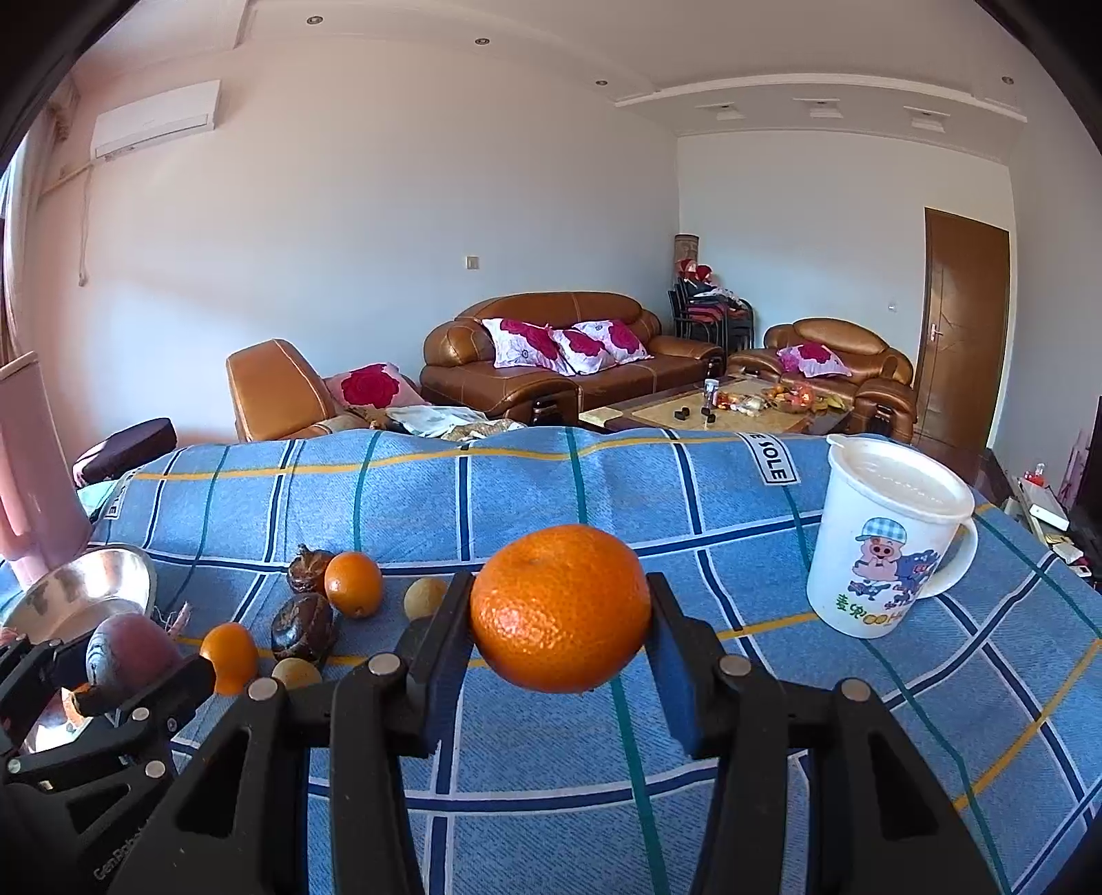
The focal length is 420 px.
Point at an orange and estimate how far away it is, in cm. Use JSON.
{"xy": [560, 604], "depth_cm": 8.9}
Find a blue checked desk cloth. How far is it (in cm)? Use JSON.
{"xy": [541, 794], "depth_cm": 13.4}
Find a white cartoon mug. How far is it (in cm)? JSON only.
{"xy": [893, 511], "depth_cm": 15.6}
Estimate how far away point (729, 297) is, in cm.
346.8
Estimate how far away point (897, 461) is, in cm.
20.3
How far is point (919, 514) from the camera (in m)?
0.146
